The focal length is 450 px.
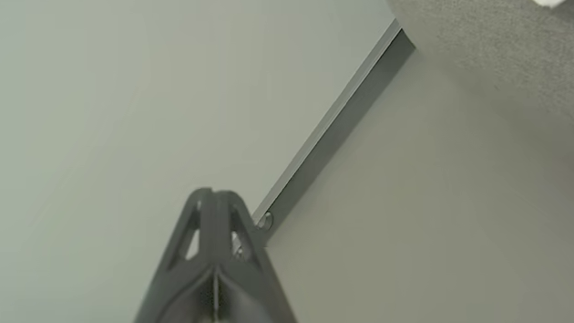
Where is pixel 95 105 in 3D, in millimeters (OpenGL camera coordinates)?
(-271, 80, -601)

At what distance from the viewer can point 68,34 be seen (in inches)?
21.27

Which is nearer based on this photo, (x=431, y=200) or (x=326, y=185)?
(x=431, y=200)

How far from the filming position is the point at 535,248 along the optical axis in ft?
1.702

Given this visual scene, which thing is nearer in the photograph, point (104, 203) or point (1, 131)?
point (1, 131)

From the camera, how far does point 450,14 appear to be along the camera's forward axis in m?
0.296

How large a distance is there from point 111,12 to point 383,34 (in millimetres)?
395

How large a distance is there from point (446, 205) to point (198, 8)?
1.346 feet

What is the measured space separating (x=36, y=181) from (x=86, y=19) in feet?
0.854

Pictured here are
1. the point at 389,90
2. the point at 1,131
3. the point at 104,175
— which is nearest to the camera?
the point at 1,131

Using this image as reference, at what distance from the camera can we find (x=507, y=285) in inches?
20.67

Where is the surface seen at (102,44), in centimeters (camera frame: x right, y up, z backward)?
(-24.3, 15.6, -56.3)

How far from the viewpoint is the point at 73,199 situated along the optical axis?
664 mm

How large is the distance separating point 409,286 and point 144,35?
1.569ft

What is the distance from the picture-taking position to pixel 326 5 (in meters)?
0.649

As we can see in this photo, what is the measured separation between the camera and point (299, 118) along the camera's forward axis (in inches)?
28.78

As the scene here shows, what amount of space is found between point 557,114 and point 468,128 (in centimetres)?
38.0

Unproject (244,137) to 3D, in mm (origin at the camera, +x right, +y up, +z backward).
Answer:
(-67, 38, -714)

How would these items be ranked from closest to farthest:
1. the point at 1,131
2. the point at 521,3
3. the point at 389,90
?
the point at 521,3 < the point at 1,131 < the point at 389,90

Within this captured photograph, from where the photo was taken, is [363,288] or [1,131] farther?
[363,288]

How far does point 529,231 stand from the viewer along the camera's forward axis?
1.736ft

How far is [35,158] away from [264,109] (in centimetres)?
35.5

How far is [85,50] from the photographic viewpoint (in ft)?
1.832
